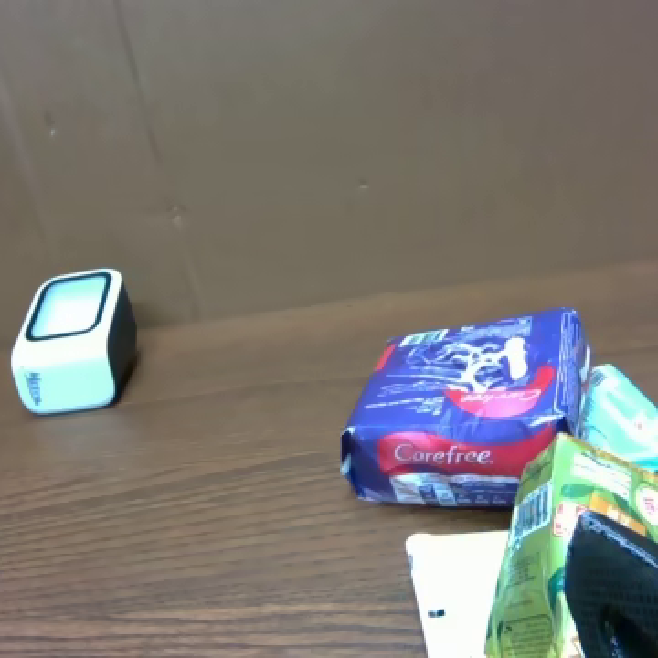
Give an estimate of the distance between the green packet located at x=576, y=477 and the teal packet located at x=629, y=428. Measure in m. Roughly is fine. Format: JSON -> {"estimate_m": 0.13}
